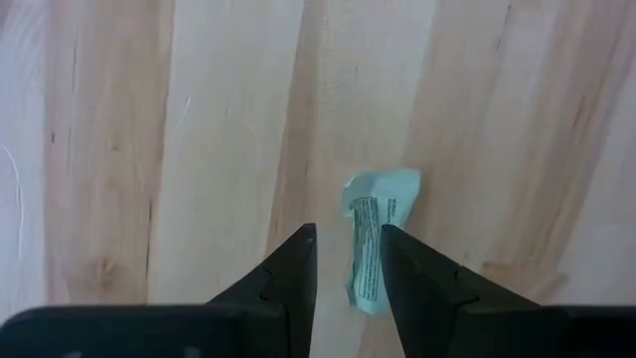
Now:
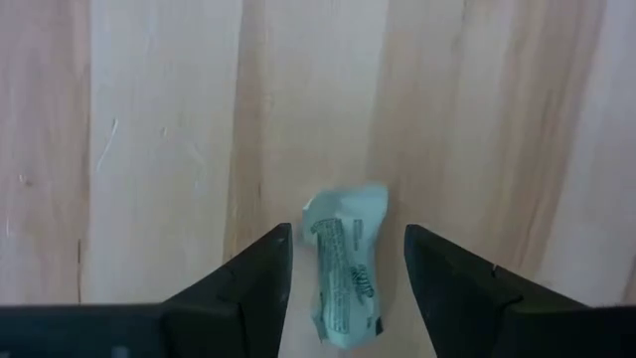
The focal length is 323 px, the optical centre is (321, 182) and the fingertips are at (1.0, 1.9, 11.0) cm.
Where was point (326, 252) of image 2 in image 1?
[362, 226]
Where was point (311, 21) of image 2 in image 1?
[365, 19]
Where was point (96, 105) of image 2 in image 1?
[173, 85]
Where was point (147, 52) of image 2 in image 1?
[219, 42]
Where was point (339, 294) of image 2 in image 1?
[370, 265]
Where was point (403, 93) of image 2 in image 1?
[443, 88]
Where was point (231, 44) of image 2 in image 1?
[291, 38]
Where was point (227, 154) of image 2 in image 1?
[280, 135]
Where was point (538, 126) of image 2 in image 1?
[569, 126]
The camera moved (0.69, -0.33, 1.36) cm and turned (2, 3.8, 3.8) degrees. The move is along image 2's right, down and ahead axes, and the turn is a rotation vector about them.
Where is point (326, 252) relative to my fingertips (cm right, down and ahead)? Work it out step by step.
Match in image 1: (362, 226)
Lens distortion: small
With the camera's turn undone = (362, 226) rotated by (-2, -3.8, -3.8) degrees = (344, 235)
Disparity in x = 344 − 326 = 18 px
Pixels from centre = 344 − 321 = 23 px
Depth = (focal length × move right − pixels from centre × move ahead) / disparity = (323 × 0.69 − 23 × 1.36) / 18 = (222.87 − 31.28) / 18 = 191.59 / 18 = 10.6 cm
Right of the camera = (x − centre x) × depth / focal length = (326 − 321) × 10.6 / 323 = 0.2 cm
Down from the camera = (y − centre y) × depth / focal length = (252 − 182) × 10.6 / 323 = 2.3 cm
Offset = (right, down, depth) − fingertips = (0.2, 2.3, 10.6) − (1.0, 1.9, 11.0) = (-0.8, 0.4, -0.4) cm
Is that point where the fingertips would close? yes
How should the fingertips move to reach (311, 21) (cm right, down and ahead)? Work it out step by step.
Match in image 1: (365, 19)
Lens distortion: small
With the camera's turn undone = (365, 19) rotated by (-2, -3.8, -3.8) degrees = (333, 32)
Disparity in x = 333 − 311 = 22 px
Pixels from centre = 333 − 321 = 12 px
Depth = (focal length × move right − pixels from centre × move ahead) / disparity = (323 × 0.69 − 12 × 1.36) / 22 = (222.87 − 16.32) / 22 = 206.55 / 22 = 9.4 cm
Right of the camera = (x − centre x) × depth / focal length = (311 − 321) × 9.4 / 323 = -0.3 cm
Down from the camera = (y − centre y) × depth / focal length = (21 − 182) × 9.4 / 323 = -4.7 cm
Offset = (right, down, depth) − fingertips = (-0.3, -4.7, 9.4) − (1.0, 1.9, 11.0) = (-1.3, -6.6, -1.6) cm
Is that point where the fingertips would close? no
